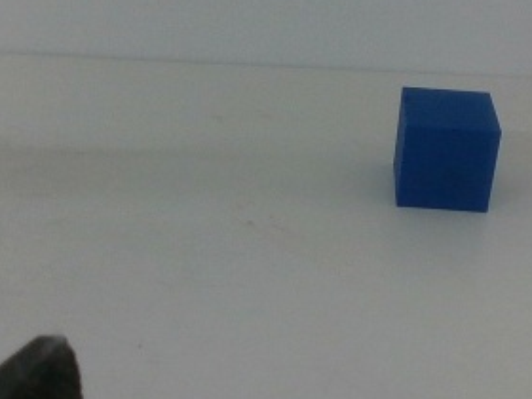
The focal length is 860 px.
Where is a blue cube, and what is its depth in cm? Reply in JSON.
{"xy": [447, 149], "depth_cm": 45.1}
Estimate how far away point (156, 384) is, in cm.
34.2
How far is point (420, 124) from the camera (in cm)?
45.0
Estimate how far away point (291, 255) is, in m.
0.427
